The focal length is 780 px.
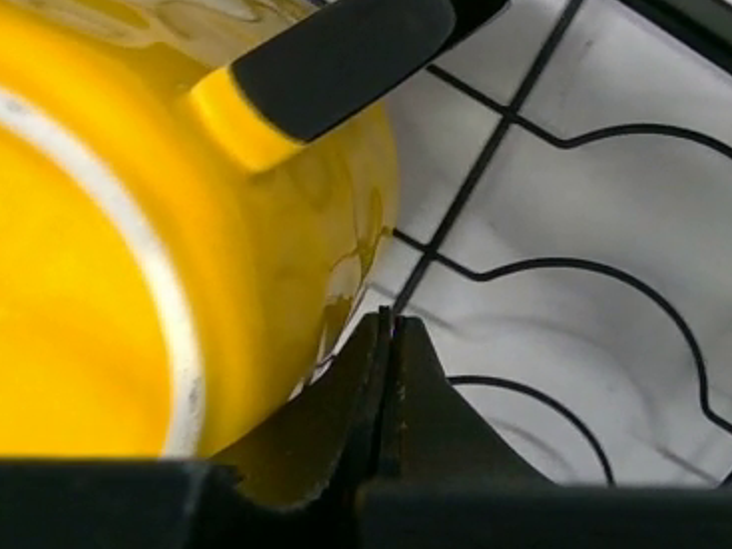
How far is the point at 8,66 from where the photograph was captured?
86mm

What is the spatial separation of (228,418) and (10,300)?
0.097 ft

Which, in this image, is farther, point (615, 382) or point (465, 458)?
point (615, 382)

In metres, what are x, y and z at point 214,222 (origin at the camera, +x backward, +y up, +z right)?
(-0.091, 0.006, -0.017)

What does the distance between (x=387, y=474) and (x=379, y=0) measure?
5.8 cm

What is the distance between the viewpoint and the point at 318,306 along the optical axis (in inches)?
4.54

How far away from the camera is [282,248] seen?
0.10 m

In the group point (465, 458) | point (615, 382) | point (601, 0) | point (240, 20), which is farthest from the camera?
point (615, 382)

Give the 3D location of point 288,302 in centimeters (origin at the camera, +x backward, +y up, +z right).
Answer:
(-10.5, -0.4, -1.0)

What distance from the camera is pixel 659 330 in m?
0.20

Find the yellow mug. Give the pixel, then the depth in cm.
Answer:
[12, 274], 9.6 cm

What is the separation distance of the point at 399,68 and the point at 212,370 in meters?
0.04

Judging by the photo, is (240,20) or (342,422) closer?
(342,422)

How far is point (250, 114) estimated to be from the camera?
93mm

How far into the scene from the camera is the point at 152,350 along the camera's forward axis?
94 millimetres

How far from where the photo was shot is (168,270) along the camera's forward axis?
9.0 cm

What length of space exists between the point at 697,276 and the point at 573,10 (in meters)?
0.07

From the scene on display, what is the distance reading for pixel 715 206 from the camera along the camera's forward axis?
0.18 metres
